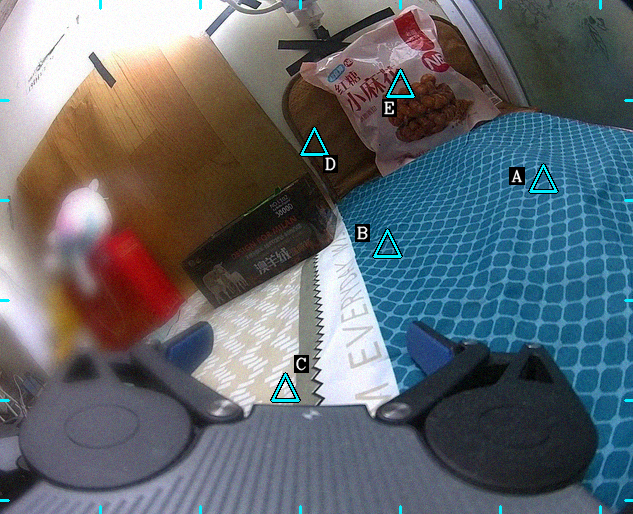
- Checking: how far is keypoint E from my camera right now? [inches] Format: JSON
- {"value_in": 13.7}
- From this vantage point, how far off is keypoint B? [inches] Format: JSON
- {"value_in": 9.6}
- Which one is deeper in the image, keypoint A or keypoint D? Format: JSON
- {"value": "keypoint D"}
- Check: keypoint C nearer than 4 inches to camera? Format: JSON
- {"value": false}
